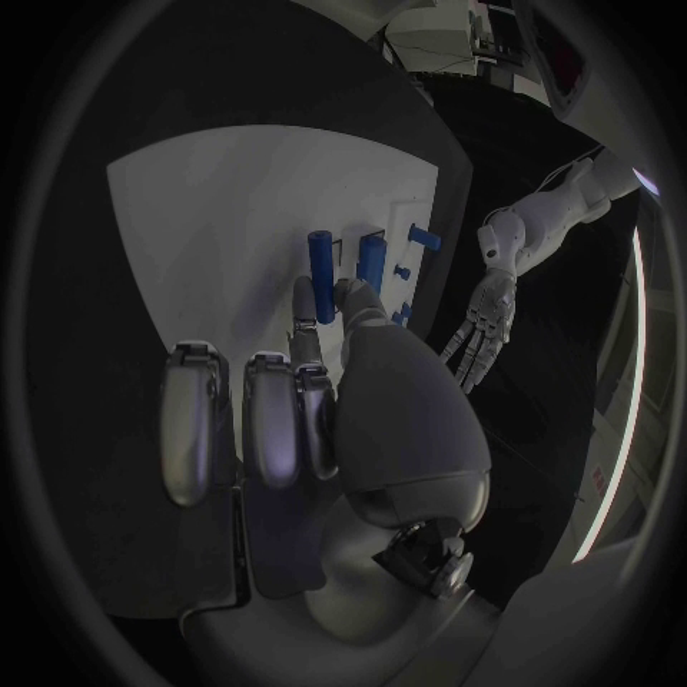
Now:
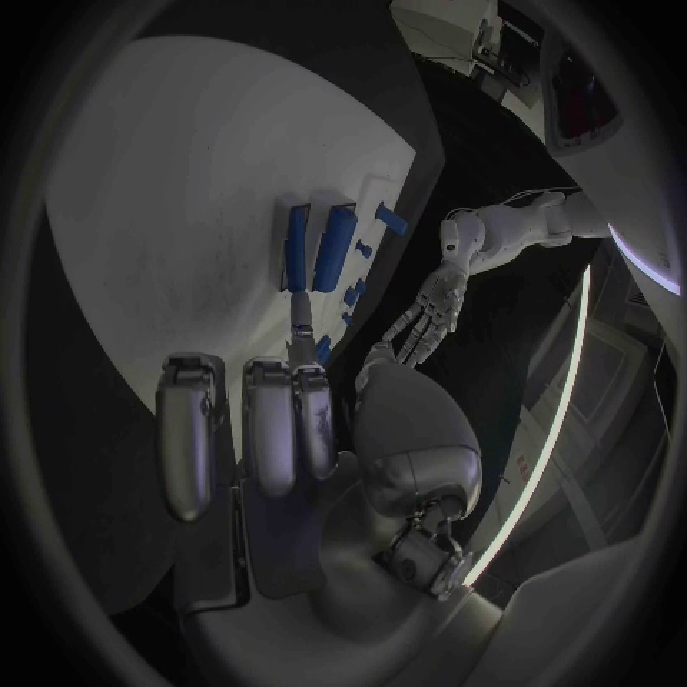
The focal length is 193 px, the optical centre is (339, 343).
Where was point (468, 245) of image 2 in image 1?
[510, 245]
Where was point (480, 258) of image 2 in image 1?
[525, 255]
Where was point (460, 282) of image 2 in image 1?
[508, 287]
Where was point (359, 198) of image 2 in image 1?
[389, 225]
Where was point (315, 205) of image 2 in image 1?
[346, 239]
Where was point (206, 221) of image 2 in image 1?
[256, 266]
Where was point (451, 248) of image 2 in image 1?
[492, 253]
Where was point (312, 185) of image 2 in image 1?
[342, 223]
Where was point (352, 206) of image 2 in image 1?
[381, 233]
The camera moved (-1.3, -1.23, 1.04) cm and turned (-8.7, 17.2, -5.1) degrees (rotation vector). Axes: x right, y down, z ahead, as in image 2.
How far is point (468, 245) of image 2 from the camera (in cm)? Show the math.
Match in image 1: (510, 245)
Lens distortion: too large to triangulate
Depth ≈ 33.4 cm
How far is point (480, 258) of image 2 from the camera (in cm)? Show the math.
Match in image 1: (525, 255)
Lens distortion: too large to triangulate
Depth ≈ 35.9 cm
